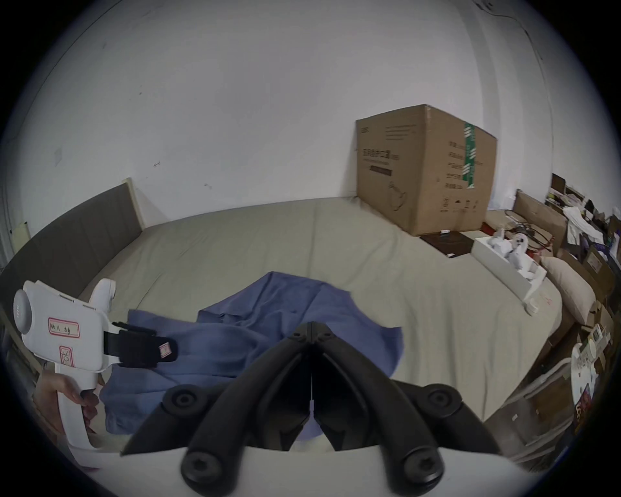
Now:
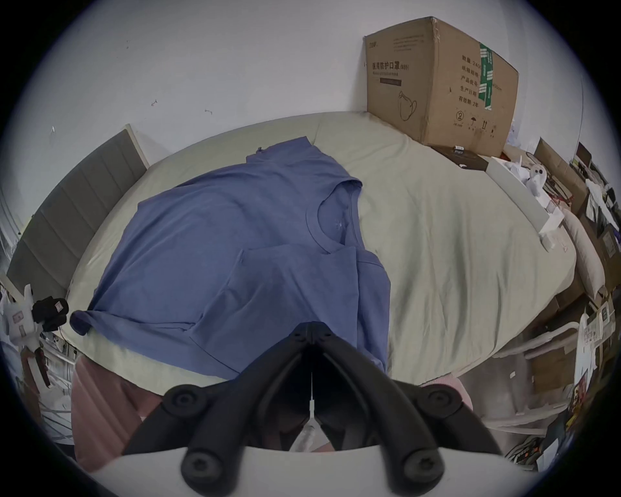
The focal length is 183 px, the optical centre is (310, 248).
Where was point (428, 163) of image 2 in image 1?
[420, 260]
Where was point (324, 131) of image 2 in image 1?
[320, 226]
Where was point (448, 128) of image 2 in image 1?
[435, 215]
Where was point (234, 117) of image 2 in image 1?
[232, 196]
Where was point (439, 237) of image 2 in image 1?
[433, 344]
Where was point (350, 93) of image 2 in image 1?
[341, 179]
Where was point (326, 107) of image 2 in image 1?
[319, 192]
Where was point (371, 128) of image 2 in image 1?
[364, 220]
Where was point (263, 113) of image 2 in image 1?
[260, 195]
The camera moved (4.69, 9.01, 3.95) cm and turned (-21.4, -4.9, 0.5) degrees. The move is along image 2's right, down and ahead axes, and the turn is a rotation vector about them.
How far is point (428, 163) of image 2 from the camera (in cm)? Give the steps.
Match in image 1: (420, 260)
Lens distortion: too large to triangulate
Depth by eye ≈ 40.0 cm
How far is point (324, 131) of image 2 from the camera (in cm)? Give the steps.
Match in image 1: (320, 226)
Lens distortion: too large to triangulate
Depth by eye ≈ 58.5 cm
